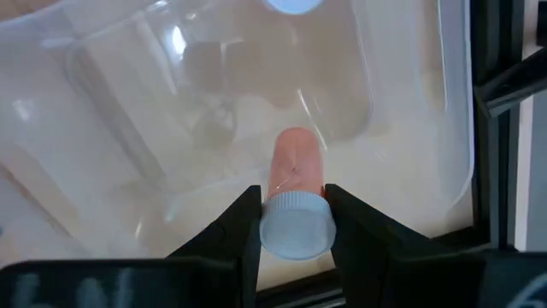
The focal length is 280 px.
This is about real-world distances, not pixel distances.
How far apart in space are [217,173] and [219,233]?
0.467ft

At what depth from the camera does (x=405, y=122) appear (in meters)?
0.20

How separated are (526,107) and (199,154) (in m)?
0.23

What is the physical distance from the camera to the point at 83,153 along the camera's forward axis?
19.4 cm

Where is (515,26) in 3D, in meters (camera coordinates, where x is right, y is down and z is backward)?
(0.143, -0.073, -0.161)

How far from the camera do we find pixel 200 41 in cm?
16.7

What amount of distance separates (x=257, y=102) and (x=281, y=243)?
11.5cm

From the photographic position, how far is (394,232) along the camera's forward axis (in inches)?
2.66

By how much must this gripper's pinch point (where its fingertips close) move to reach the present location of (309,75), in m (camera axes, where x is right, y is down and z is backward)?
(0.014, -0.068, -0.071)

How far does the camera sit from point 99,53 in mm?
167

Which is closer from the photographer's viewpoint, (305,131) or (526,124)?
(305,131)

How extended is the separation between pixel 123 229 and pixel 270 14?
196 mm

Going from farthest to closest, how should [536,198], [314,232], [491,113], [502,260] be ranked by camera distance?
1. [536,198]
2. [491,113]
3. [314,232]
4. [502,260]

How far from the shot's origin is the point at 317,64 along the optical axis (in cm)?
17.7

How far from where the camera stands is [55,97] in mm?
177

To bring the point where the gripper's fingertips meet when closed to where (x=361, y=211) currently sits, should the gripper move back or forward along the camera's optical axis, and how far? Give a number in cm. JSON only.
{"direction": "back", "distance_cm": 2.9}

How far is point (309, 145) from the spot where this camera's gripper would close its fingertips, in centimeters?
3.1

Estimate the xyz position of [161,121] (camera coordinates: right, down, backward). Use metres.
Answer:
(-0.073, -0.021, -0.187)

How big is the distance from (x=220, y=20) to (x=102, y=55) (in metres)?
0.07

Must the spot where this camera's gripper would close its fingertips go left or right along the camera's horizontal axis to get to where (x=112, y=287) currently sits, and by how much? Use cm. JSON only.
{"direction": "left", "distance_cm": 3.1}

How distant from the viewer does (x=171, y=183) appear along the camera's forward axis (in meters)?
0.21

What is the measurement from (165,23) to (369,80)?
5.18 inches

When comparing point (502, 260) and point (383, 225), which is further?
point (383, 225)

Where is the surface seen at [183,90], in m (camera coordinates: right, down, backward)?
(-0.057, -0.040, -0.179)

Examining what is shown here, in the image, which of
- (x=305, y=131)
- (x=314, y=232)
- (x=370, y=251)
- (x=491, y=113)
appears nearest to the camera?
(x=370, y=251)

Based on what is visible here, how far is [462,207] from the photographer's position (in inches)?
9.18

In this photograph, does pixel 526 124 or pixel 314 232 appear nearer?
pixel 314 232
